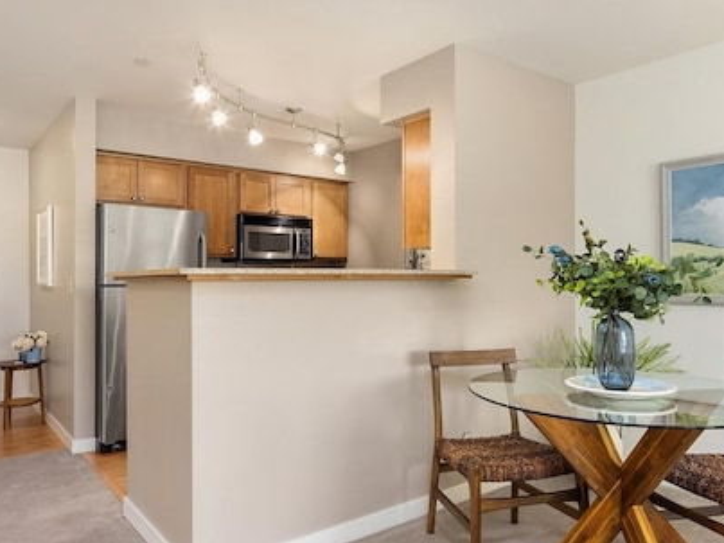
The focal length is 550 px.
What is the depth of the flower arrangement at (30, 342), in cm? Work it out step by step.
Endpoints: (12, 343), (48, 338)
Real size ~ 29.6 cm
Apparent size = sqrt((48 - 12)**2 + (343 - 338)**2) = 36 px
Distance = focal length * real size / apparent size = 550 * 29.6 / 36 = 452.2 cm
